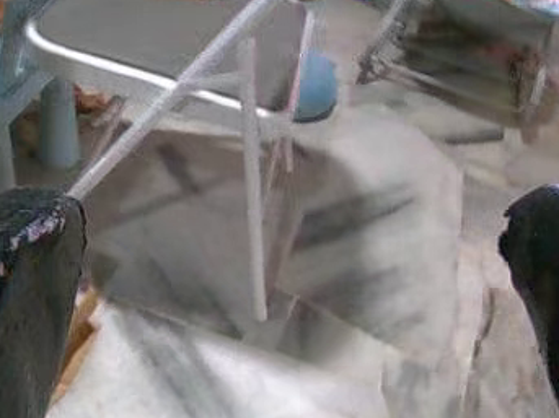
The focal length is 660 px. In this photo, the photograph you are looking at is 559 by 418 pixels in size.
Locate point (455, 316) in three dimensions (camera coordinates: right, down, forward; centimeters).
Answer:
(32.5, 19.9, 124.8)

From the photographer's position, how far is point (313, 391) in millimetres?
1060

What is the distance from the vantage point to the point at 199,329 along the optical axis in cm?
109.5

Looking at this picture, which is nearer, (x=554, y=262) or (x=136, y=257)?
(x=554, y=262)

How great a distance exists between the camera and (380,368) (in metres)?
1.122

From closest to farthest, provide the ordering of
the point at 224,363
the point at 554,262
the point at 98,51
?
the point at 554,262
the point at 98,51
the point at 224,363

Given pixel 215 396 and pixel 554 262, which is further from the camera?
pixel 215 396

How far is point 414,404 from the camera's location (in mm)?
1088

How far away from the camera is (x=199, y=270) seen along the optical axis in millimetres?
1185

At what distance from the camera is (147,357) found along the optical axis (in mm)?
1034

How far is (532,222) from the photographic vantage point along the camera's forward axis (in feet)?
0.320

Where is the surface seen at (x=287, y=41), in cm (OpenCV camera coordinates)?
(1.2, -26.6, 103.3)

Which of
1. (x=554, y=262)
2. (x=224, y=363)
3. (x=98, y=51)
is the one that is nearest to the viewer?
(x=554, y=262)

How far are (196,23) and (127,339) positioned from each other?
509 mm

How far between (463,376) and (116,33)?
80.1cm

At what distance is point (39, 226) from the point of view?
0.080 m

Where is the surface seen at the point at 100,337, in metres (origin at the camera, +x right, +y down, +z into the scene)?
(-0.285, 0.204, 1.038)

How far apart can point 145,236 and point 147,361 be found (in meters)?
0.266

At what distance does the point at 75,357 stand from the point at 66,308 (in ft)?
3.175

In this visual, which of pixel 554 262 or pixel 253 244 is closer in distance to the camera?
pixel 554 262

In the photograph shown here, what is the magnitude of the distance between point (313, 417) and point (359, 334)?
0.193m

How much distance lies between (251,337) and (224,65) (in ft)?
1.591

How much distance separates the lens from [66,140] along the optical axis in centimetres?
123.4
